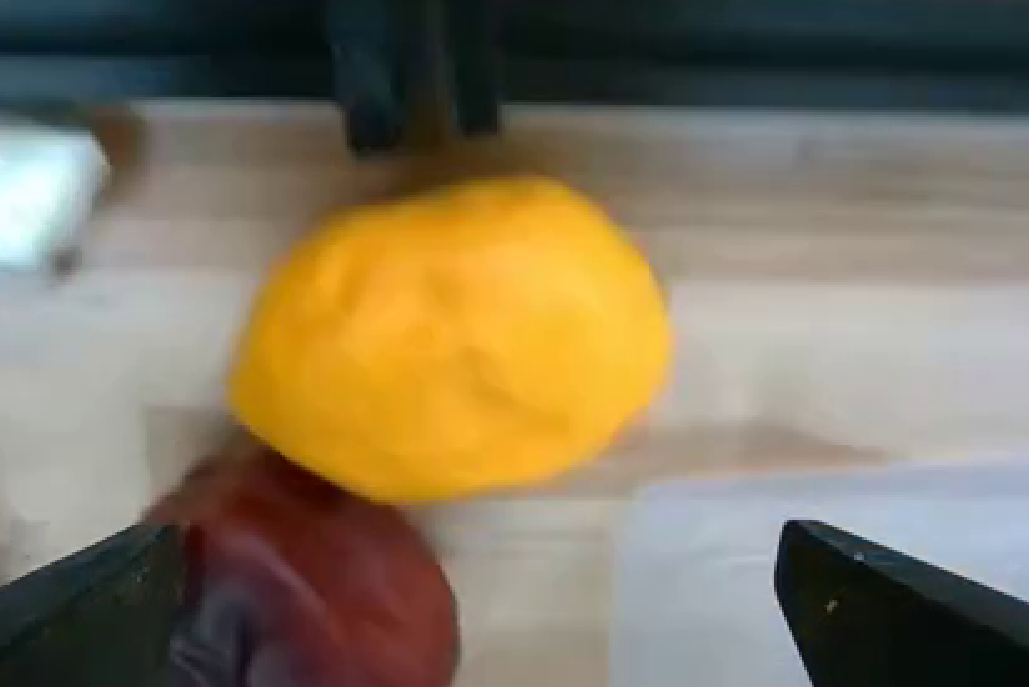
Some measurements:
- the yellow fruit tip-to-tip length: 7 centimeters
- width of the yellow fruit: 5 centimeters
- the yellow fruit observed depth: 12 centimeters
